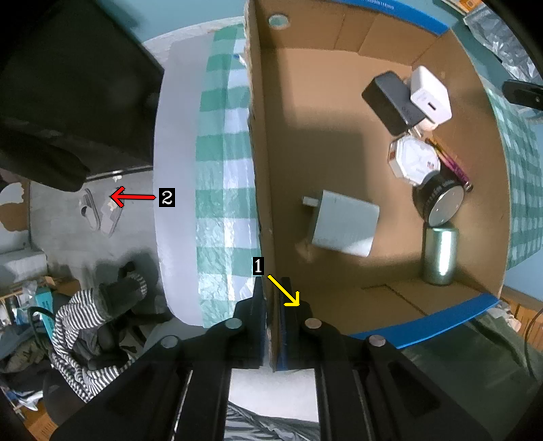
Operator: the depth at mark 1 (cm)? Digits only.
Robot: 9.9
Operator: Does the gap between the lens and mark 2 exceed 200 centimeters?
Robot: no
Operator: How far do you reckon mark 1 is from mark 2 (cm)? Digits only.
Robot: 120.9
